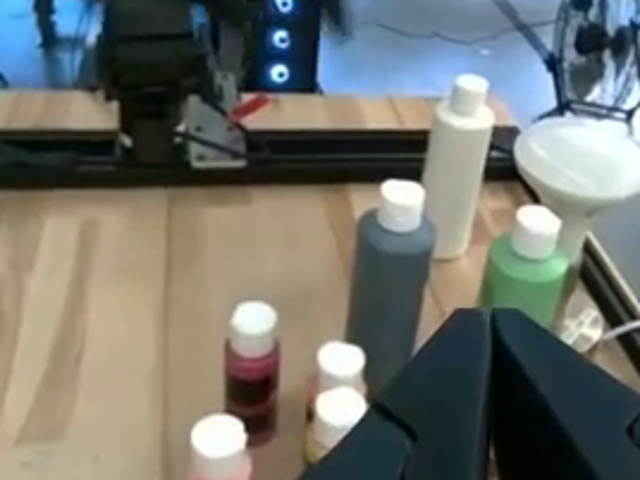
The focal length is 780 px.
**Would turning the camera right reduce the error in centring the tall green bottle @ column 526, row 266?**
Yes.

**Of the white-capped bottle @ column 342, row 402 or the white bottle @ column 464, row 115, which one would someone be wrong to call the one on the right in this photo?**
The white-capped bottle.

**If the image's left-right axis were kept as is, which side of the tall grey bottle @ column 395, row 232 would the tall green bottle @ column 526, row 266 be on: left or right?**
Right.

**If the white bottle @ column 464, row 115 and the white-capped bottle @ column 342, row 402 were packed in a box in reverse order from how the photo shows them, which side would the white-capped bottle @ column 342, row 402 be on, right or left?**
Right.

